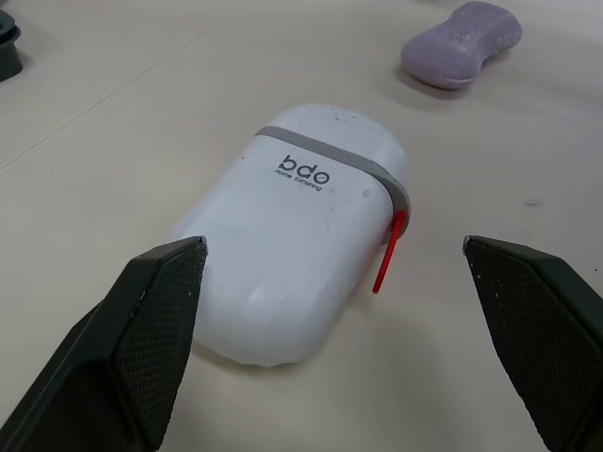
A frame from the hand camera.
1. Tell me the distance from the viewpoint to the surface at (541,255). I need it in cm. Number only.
7.8
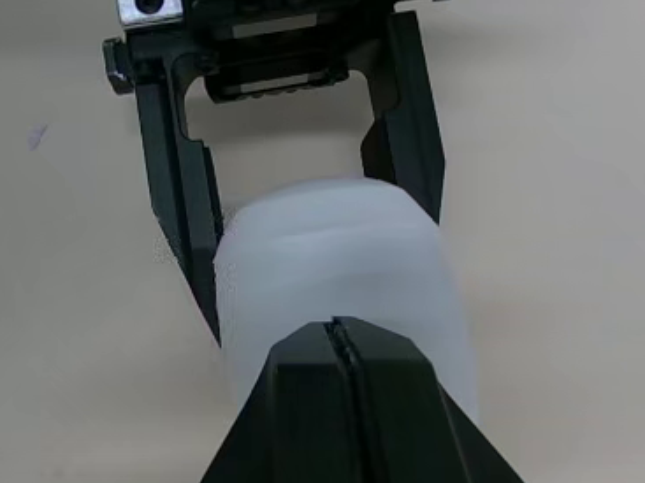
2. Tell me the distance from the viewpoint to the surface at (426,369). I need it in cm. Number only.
7.1
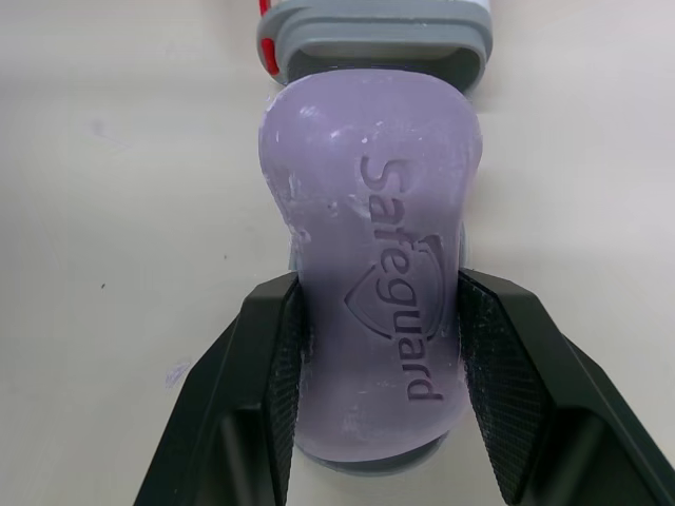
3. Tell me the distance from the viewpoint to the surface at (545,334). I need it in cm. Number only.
6.7
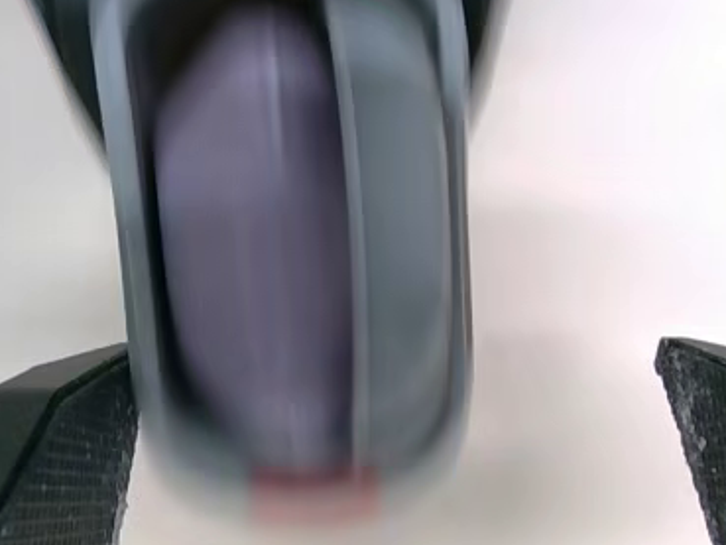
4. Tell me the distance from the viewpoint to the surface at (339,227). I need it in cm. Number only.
7.7
